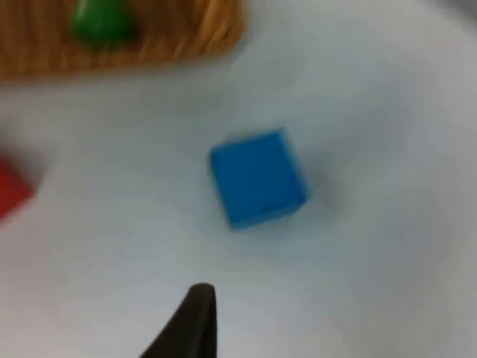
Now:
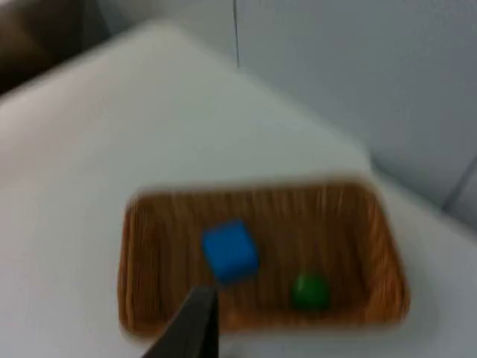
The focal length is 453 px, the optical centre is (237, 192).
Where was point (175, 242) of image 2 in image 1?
out of view
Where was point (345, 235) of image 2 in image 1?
out of view
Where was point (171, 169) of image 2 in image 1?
out of view
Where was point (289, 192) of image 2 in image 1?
out of view
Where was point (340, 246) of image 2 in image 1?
out of view
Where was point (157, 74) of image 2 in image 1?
out of view
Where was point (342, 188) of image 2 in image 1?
out of view
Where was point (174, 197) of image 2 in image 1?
out of view
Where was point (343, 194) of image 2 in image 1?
out of view
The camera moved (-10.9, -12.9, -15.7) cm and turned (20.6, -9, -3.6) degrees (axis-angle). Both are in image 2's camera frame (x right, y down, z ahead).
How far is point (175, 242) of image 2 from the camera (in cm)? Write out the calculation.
Same point in image 1: out of view, so can't triangulate
Depth ≈ 56.1 cm
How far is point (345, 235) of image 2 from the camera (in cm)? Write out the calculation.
Same point in image 1: out of view, so can't triangulate
Depth ≈ 54.9 cm
